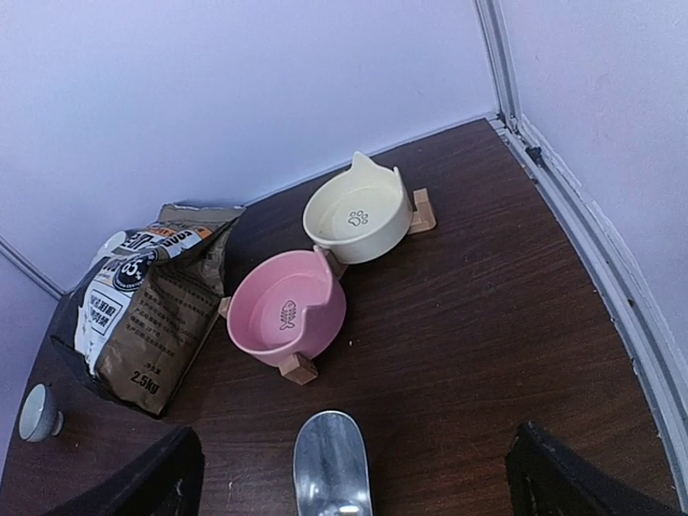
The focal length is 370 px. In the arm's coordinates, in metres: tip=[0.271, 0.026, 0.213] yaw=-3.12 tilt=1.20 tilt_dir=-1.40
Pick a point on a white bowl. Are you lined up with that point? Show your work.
White bowl: at (359, 214)
Spot straight below the gripper: (456, 495)
Error right in the picture ~ -0.059 m
Error up in the picture ~ 0.317 m
Picture right, in the arm's axes = (cos(yaw), sin(yaw)) = (cos(-3.12), sin(-3.12)) = (-1.000, -0.022)
Picture up, in the arm's axes = (-sin(yaw), cos(yaw)) = (0.022, -1.000)
Move = error right * picture right + error up * picture up = -0.059 * (-1.000, -0.022) + 0.317 * (0.022, -1.000) = (0.066, -0.316) m
Goal = tip + move = (0.271, 0.026) + (0.066, -0.316) = (0.337, -0.290) m
Length of the move = sqrt(0.066**2 + (-0.316)**2) = 0.323 m
Lined up (within 0.02 m)? 0.323 >= 0.02, so no
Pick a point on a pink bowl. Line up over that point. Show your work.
Pink bowl: at (287, 306)
Spot straight below the gripper: (456, 495)
Error right in the picture ~ -0.149 m
Error up in the picture ~ 0.207 m
Picture right, in the arm's axes = (cos(yaw), sin(yaw)) = (cos(-3.12), sin(-3.12)) = (-1.000, -0.022)
Picture up, in the arm's axes = (-sin(yaw), cos(yaw)) = (0.022, -1.000)
Move = error right * picture right + error up * picture up = -0.149 * (-1.000, -0.022) + 0.207 * (0.022, -1.000) = (0.154, -0.204) m
Goal = tip + move = (0.271, 0.026) + (0.154, -0.204) = (0.425, -0.178) m
Length of the move = sqrt(0.154**2 + (-0.204)**2) = 0.256 m
Lined up before moving (within 0.02 m)? 0.256 >= 0.02, so no
